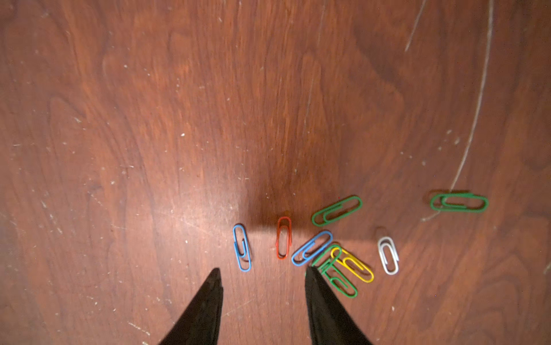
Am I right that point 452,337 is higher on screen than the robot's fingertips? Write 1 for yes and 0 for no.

0.

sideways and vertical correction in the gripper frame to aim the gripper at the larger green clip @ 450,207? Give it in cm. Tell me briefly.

Move the gripper 9.7 centimetres right and 2.5 centimetres up.

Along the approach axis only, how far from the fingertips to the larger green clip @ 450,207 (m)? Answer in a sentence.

The approach-axis offset between the TCP and the larger green clip @ 450,207 is 0.021 metres.

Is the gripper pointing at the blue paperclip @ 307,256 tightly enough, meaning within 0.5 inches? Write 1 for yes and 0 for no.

0

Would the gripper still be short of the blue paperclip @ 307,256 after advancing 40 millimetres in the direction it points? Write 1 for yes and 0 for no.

0

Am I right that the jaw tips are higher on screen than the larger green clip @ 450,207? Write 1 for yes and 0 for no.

0.

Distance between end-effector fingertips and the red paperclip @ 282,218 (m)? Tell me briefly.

The red paperclip @ 282,218 lies roughly 0.031 metres from the fingertips.

